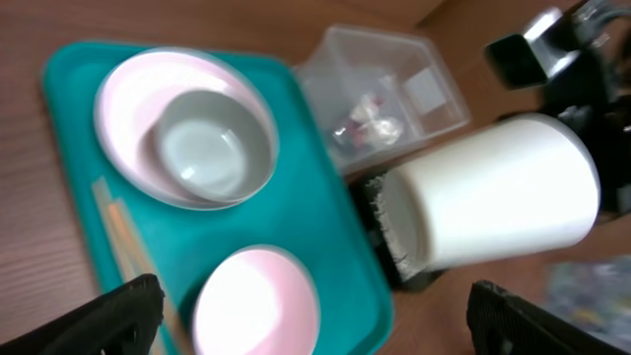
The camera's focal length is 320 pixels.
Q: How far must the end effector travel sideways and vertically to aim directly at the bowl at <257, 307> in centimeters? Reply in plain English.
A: Move 5.7cm left and 18.0cm down to align with the bowl at <257, 307>.
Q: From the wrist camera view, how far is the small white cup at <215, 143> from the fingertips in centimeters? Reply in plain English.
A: Around 29.6cm to the small white cup at <215, 143>.
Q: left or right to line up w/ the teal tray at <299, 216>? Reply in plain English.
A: From what I can see, left.
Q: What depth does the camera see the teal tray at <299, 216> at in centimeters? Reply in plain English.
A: That's 40.4cm.
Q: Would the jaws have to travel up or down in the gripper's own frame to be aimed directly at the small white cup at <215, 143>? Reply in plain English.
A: In the end effector's frame, the vertical direction toward the small white cup at <215, 143> is down.
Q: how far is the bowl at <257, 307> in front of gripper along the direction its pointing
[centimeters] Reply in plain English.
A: Approximately 15.6cm.
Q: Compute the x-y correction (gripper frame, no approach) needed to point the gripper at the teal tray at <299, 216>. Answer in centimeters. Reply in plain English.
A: Aligning the claw with the teal tray at <299, 216> in the gripper frame takes 2.2cm left and 14.8cm down.
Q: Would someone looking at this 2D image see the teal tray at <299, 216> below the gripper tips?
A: No.
